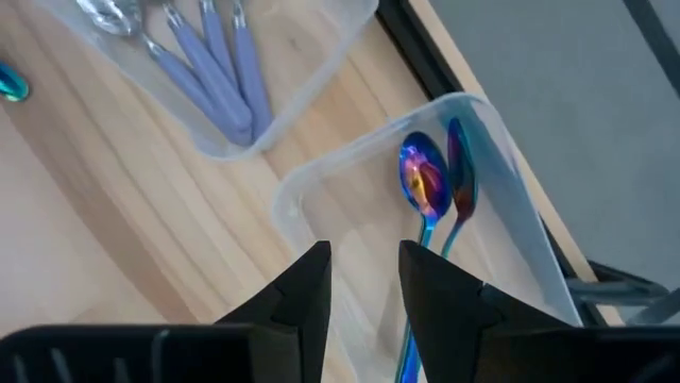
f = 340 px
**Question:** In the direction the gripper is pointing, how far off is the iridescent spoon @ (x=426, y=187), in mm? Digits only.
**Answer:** 139

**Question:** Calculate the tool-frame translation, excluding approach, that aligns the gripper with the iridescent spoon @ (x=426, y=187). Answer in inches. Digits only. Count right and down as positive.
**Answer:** 2.1, 1.1

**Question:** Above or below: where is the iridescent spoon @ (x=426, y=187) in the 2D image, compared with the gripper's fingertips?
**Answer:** above

